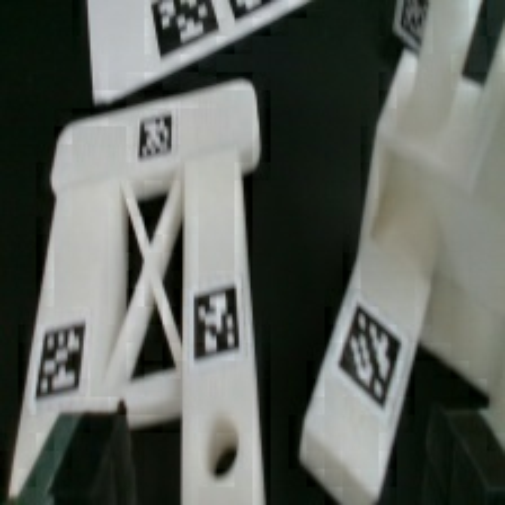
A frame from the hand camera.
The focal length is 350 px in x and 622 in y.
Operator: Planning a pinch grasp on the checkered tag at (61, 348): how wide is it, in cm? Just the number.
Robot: 1.8
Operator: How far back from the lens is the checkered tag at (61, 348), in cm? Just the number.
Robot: 16.6
